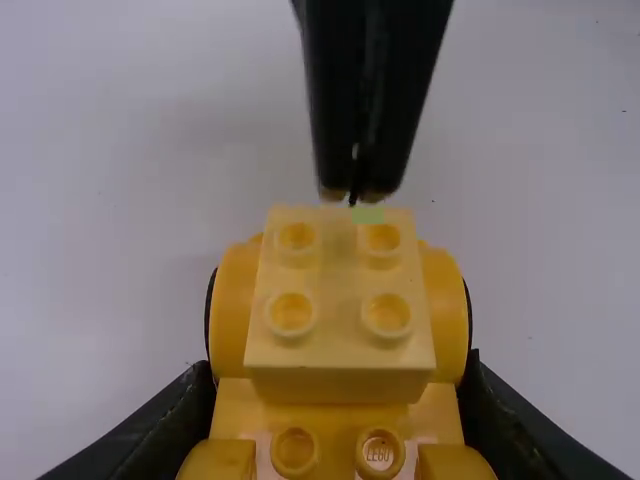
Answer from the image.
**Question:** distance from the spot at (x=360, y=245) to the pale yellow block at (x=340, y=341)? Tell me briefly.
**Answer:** Estimated: 0.8 inches.

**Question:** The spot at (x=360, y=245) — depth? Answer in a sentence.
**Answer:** The depth is 3.0 inches.

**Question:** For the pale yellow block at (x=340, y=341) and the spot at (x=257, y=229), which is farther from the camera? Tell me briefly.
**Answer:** The spot at (x=257, y=229), I'd say.

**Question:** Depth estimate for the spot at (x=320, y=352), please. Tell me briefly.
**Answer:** Approximately 2.5 inches.

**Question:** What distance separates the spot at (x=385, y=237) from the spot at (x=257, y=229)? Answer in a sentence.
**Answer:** The distance is about 2.6 inches.

